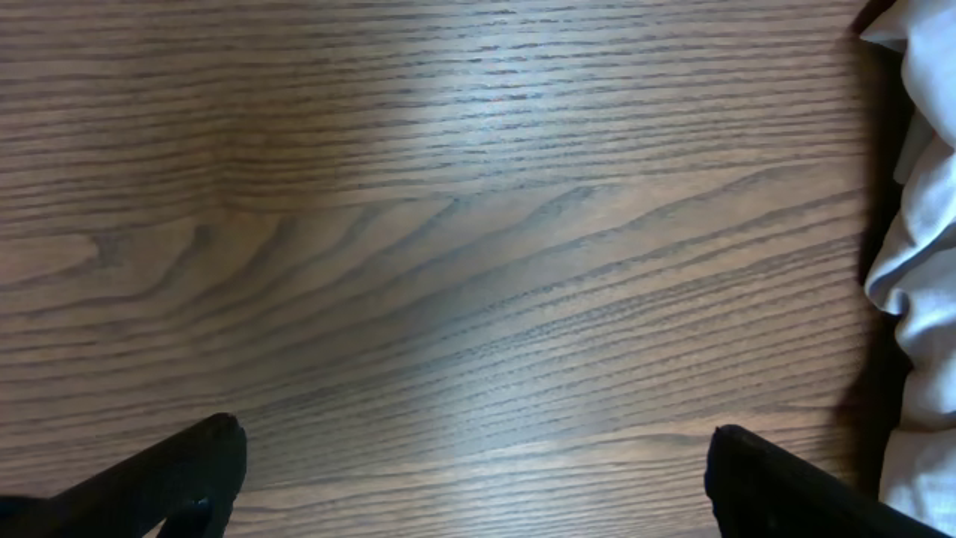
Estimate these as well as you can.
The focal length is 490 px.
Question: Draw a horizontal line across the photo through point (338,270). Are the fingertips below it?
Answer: Yes.

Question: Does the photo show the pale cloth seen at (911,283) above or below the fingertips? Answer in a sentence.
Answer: The pale cloth seen at (911,283) appears above the fingertips in the photo.

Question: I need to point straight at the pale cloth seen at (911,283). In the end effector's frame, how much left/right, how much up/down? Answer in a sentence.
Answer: Go 7.7 in to the right and 1.1 in down.

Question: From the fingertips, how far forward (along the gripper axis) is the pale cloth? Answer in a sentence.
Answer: I'd say 4.8 in.

